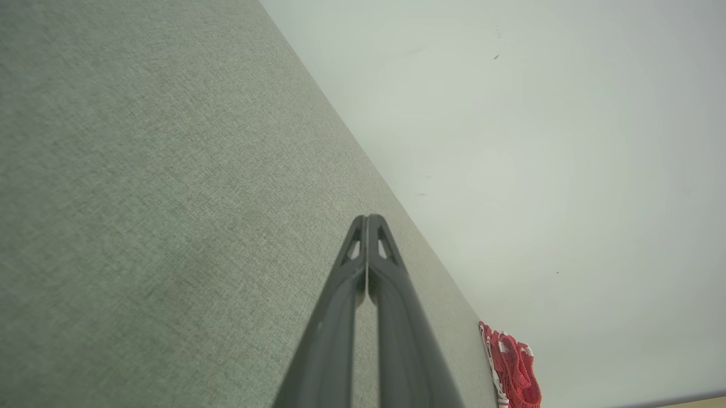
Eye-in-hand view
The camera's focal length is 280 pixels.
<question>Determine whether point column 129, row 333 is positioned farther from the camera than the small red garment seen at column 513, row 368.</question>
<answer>no</answer>
